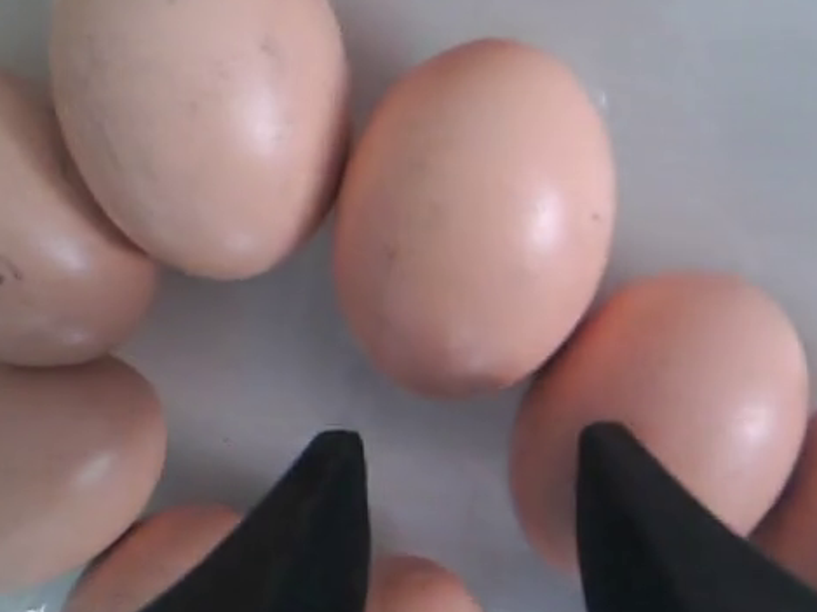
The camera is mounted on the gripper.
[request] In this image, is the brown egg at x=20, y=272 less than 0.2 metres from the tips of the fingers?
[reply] Yes.
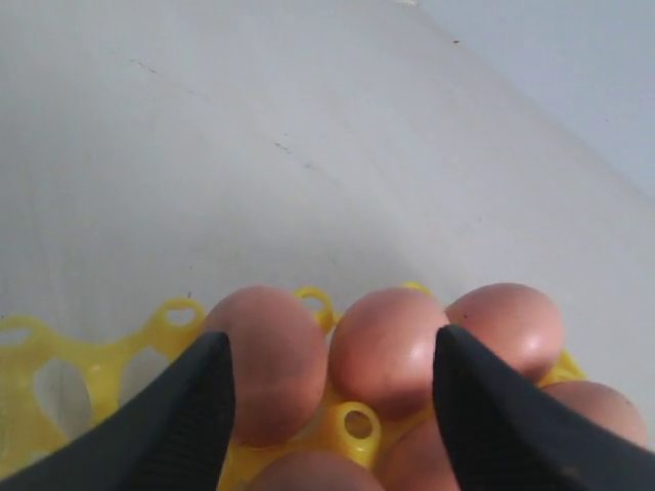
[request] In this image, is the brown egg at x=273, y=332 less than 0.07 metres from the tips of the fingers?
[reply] Yes.
